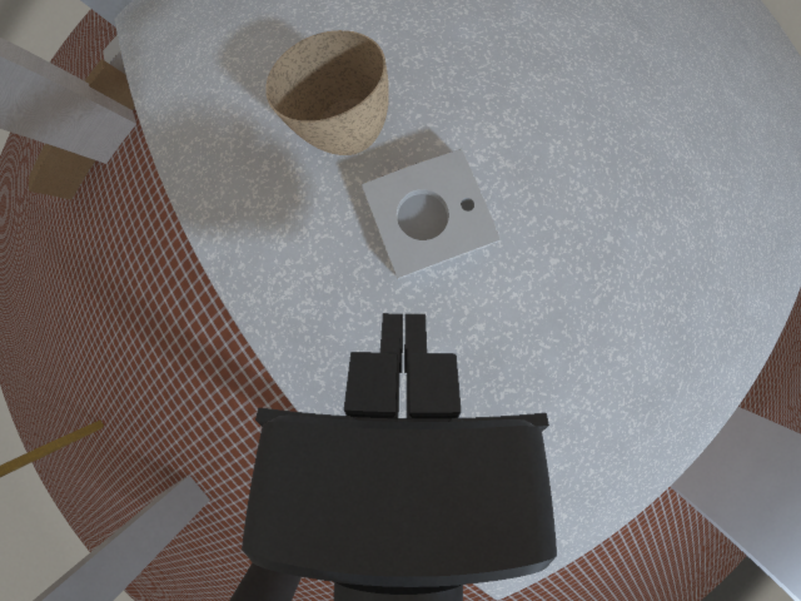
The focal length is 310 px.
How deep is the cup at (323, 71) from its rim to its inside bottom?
~6.6 centimeters.
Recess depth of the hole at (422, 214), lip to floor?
~1.1 centimeters.
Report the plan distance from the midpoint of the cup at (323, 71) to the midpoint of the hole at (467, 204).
~10.3 centimeters.
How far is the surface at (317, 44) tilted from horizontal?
~89 degrees.
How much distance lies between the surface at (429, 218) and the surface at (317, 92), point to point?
~12.2 centimeters.
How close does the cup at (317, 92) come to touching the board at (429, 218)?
~2.3 centimeters.
